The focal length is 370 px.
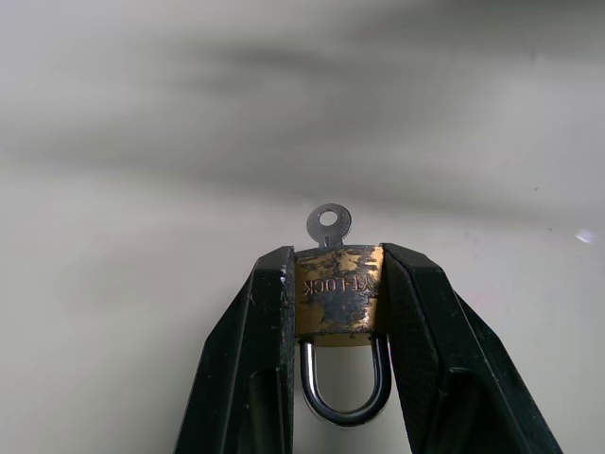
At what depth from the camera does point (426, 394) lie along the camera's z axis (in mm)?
63

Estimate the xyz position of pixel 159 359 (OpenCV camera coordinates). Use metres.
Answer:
(-0.036, 0.033, 0.093)

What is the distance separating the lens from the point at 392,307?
0.268 feet

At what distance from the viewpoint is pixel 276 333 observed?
0.064 m

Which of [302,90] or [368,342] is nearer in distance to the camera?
[368,342]

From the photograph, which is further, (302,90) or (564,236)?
(302,90)

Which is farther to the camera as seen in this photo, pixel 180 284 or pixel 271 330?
pixel 180 284

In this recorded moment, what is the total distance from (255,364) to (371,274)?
0.122 feet

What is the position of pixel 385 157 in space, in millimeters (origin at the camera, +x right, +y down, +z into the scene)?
(30, -26, 135)

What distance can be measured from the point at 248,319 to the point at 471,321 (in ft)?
0.130

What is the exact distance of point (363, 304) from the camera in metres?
0.083

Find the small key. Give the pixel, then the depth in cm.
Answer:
[328,224], 10.5 cm

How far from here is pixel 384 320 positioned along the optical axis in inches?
3.27

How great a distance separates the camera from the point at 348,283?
0.279 ft

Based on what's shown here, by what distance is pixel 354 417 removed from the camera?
0.254 feet

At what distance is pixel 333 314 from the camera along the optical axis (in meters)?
0.083

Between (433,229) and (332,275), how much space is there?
50mm

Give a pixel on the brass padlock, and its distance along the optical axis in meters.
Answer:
(338, 305), 0.083 meters

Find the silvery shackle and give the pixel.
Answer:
[344, 388]

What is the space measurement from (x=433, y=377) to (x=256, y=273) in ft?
0.126
